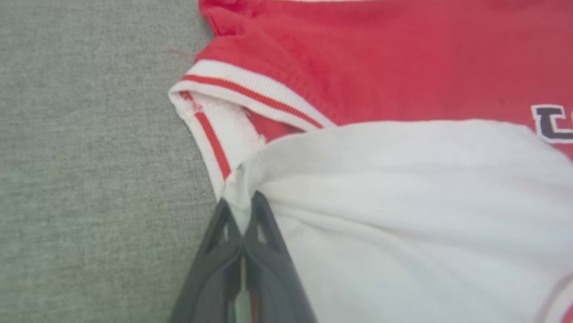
### Which one is more distant from the lens: the point at 393,79 or the white sleeve seen at 432,229?
point at 393,79

### distance from camera to the point at 137,265? In centimetres, please.
9.4

### farther from camera: the point at 446,161 than the point at 119,149?
Yep

### camera distance: the point at 178,62 less than the point at 450,261?
Nope

### What is the distance between the camera and the point at 78,244? In centimetres, please.
9.3

### distance the white sleeve seen at 432,229 and the point at 178,62
In centimetres, please.
11.9

### Quick check: how far is the point at 119,149 from the point at 446,161? In centimetres, please.
12.3

